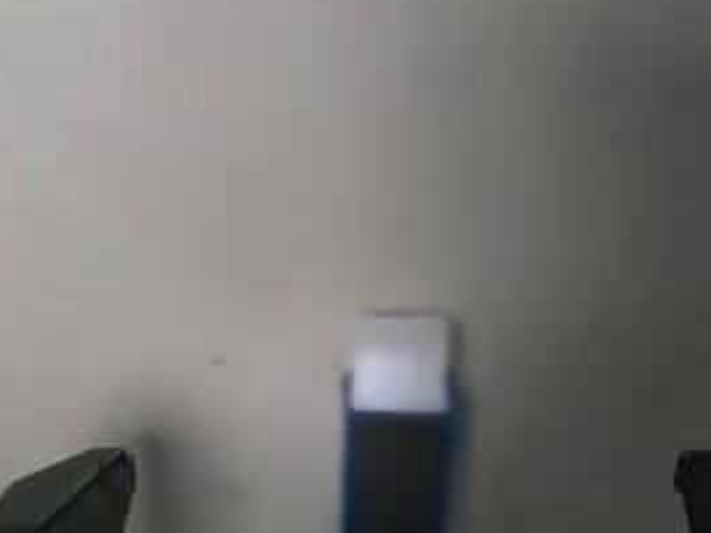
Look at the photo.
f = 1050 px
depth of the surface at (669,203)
I'd estimate 0.113 m.
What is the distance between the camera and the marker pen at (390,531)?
0.128 m, roughly.
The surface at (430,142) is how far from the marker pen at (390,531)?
About 0.049 m, straight-line.
